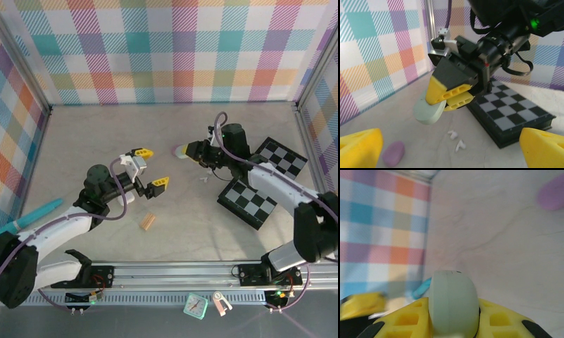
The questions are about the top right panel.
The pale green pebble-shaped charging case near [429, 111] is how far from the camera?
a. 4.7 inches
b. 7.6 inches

b

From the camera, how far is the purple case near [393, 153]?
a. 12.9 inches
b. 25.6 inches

a

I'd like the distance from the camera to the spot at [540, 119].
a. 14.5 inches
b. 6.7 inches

a

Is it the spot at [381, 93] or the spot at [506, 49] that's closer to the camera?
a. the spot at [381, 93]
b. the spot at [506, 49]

b

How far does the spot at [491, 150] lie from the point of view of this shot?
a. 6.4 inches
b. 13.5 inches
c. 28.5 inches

b

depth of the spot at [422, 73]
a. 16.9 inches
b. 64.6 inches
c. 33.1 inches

c

